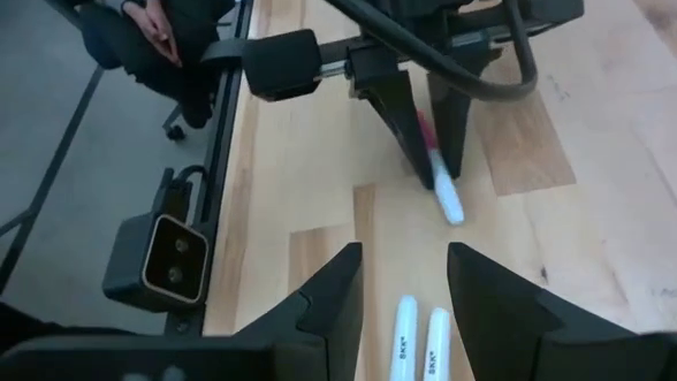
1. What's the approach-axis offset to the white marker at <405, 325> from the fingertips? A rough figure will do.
6 cm.
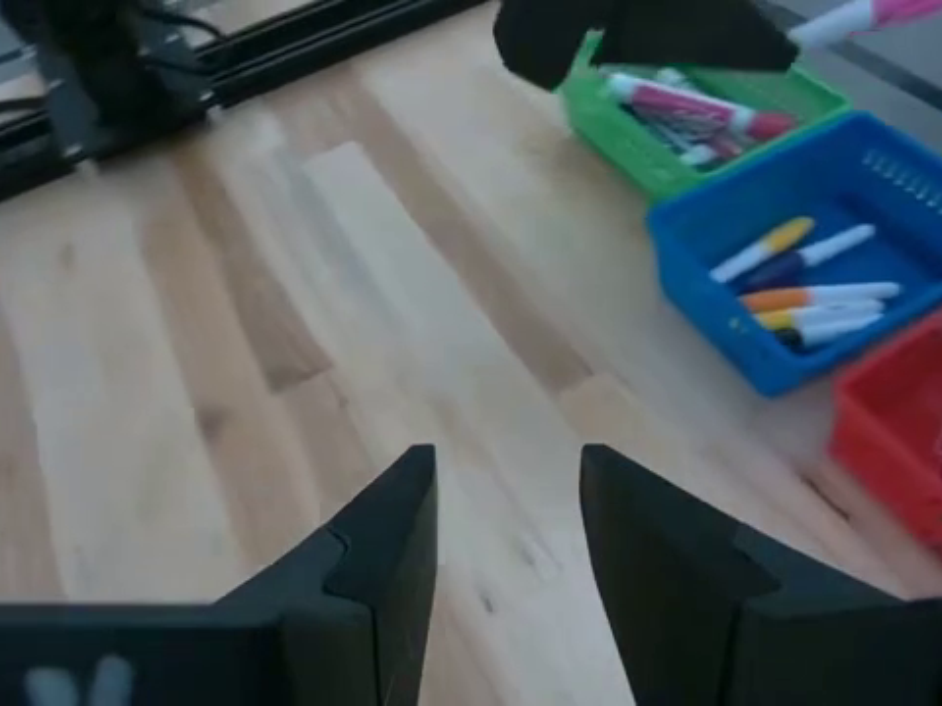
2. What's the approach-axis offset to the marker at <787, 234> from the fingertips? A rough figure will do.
27 cm.
